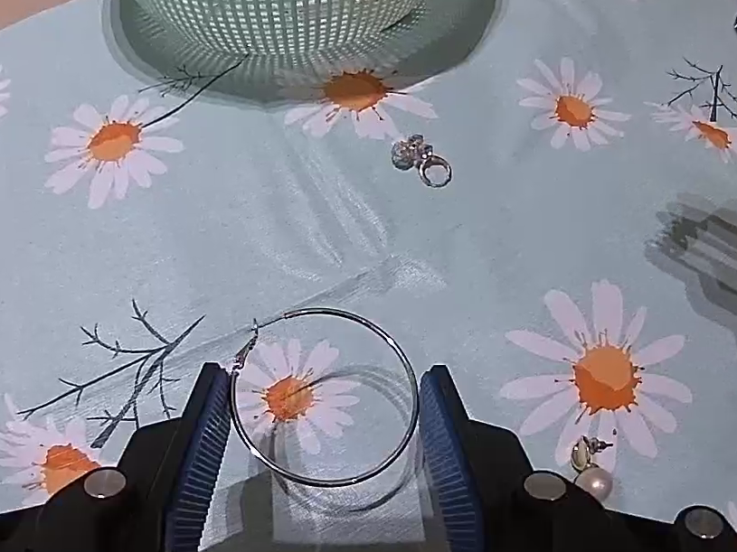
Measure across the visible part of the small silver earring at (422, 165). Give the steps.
Physical size ≈ 2.7 cm
Opposite edges: (397, 140), (444, 187)
Apparent size = √((444 - 397)² + (187 - 140)²) = 66 px
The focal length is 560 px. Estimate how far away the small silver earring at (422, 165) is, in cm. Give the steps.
Depth = focal length × physical size / apparent size = 560 × 2.7 / 66 = 22.9 cm
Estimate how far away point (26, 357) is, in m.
0.172
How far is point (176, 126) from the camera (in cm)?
22.4
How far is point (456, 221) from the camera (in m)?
0.200
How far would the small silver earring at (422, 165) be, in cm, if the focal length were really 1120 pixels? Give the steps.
Depth = focal length × physical size / apparent size = 1120 × 2.7 / 66 = 45.8 cm
